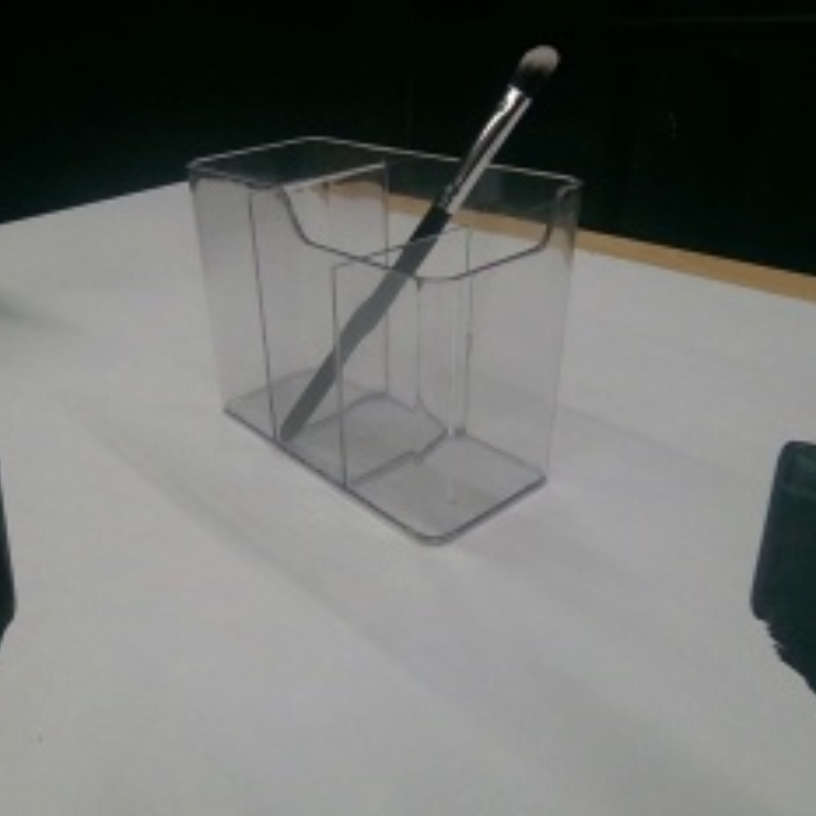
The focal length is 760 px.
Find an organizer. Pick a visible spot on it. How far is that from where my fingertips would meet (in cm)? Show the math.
Where the fingertips would meet: pixel (370, 478), depth ≈ 11.2 cm
Organizer: pixel (429, 429), depth ≈ 21.6 cm
Forward = object depth − fingertip depth = 21.6 − 11.2 = 10.4 cm
Right of the fingertips ≈ 2.5 cm
Down from the fingertips ≈ -0.6 cm
Distance = √(forward² + right² + down²) = √(10.4² + 2.5² + (-0.6)²) = 10.7 cm
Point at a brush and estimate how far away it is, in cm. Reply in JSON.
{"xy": [541, 61], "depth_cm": 21.7}
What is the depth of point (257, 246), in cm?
25.1
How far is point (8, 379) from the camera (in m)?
0.359
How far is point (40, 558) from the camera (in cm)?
24.0
